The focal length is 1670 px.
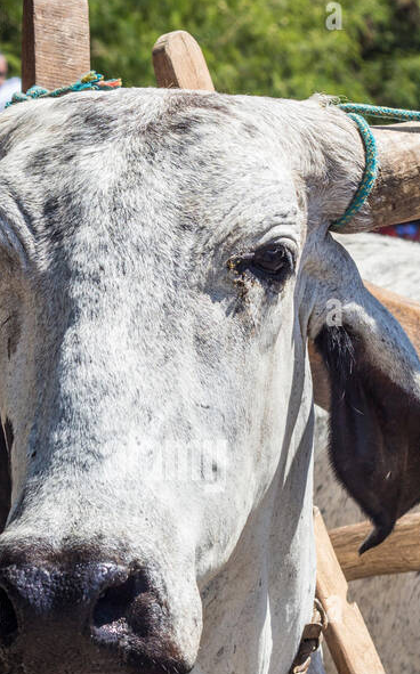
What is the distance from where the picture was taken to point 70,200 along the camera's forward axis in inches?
86.9

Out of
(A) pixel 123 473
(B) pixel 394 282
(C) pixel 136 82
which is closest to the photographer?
(A) pixel 123 473

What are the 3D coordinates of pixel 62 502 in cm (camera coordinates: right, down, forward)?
(-17, 19, 193)

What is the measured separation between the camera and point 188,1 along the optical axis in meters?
15.5

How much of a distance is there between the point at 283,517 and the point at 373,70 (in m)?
27.5

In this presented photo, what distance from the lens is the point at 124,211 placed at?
2.18 m

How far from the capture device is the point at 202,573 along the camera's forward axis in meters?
2.10

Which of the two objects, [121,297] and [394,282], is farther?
[394,282]

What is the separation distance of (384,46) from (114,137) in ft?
96.2

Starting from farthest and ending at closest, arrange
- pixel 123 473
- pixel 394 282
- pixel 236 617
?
pixel 394 282 → pixel 236 617 → pixel 123 473

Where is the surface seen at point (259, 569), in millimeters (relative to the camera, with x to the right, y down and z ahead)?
(73, 341, 2430)

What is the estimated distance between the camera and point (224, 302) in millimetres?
2200

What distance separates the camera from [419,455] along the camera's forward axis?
262 cm

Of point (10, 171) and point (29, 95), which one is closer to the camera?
point (10, 171)

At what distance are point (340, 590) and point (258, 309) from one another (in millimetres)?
857

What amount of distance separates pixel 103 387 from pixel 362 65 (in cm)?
2801

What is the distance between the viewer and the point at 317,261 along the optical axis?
2520mm

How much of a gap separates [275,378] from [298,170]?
32cm

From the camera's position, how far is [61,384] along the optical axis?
207 centimetres

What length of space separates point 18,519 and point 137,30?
1307 cm

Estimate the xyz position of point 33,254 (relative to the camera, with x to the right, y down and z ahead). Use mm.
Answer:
(-232, -107, 2208)

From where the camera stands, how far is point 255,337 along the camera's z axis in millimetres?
2240

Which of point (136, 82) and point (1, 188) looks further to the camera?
point (136, 82)
